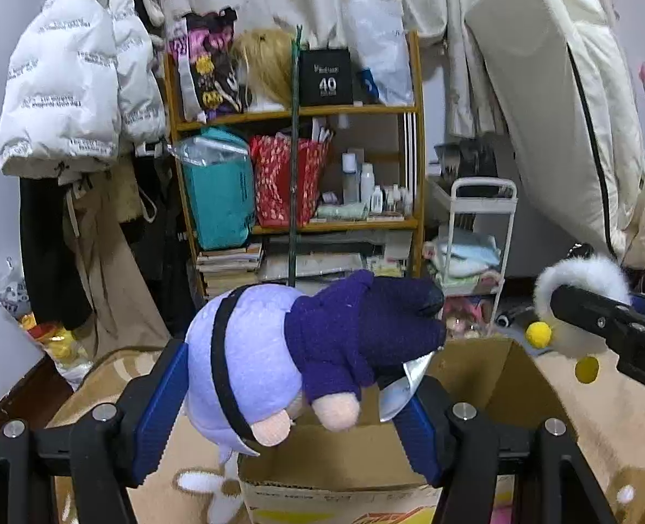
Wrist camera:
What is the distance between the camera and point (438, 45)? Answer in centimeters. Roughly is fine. 91 cm
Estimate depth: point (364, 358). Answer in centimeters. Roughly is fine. 9 cm
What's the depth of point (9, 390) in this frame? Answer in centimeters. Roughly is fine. 68 cm
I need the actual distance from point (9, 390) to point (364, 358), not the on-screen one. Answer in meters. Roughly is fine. 1.26 m
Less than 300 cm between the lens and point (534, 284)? Yes
